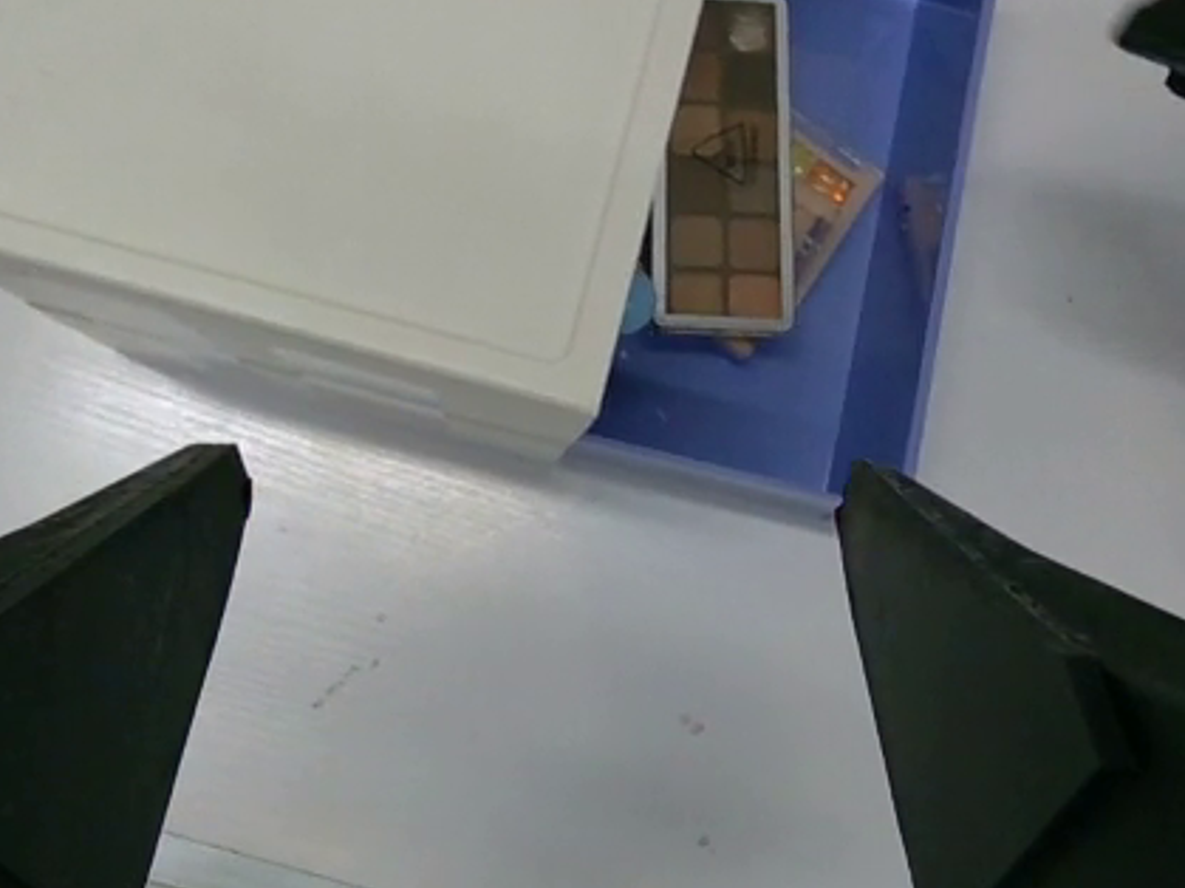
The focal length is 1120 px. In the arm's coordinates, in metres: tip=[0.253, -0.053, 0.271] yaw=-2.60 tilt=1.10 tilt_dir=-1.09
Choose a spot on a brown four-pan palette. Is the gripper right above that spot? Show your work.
Brown four-pan palette: pixel (728, 179)
Where the gripper would land: (487, 554)
Error right in the image ≈ 0.083 m
Error up in the image ≈ 0.134 m
Image right, in the arm's axes = (cos(yaw), sin(yaw)) = (cos(-2.60), sin(-2.60)) = (-0.857, -0.516)
Image up, in the arm's axes = (-sin(yaw), cos(yaw)) = (0.516, -0.857)
Move = error right × image right + error up × image up = 0.083 × (-0.857, -0.516) + 0.134 × (0.516, -0.857) = (-0.002, -0.158) m
Goal = tip + move = (0.253, -0.053) + (-0.002, -0.158) = (0.251, -0.211) m
Length of the move = √((-0.002)² + (-0.158)²) = 0.158 m
Lined up (within 0.02 m)? 0.158 ≥ 0.02, so no
